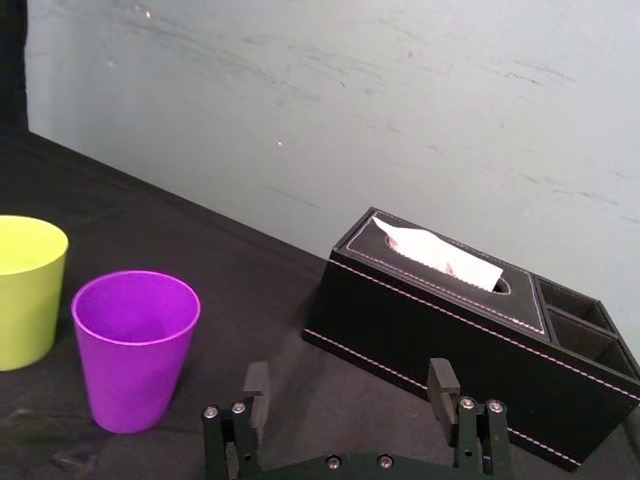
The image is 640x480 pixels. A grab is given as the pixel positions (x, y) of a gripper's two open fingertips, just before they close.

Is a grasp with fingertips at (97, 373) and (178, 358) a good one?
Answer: No

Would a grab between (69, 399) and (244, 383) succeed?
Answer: No

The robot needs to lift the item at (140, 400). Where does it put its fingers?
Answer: [[49, 346], [212, 343]]

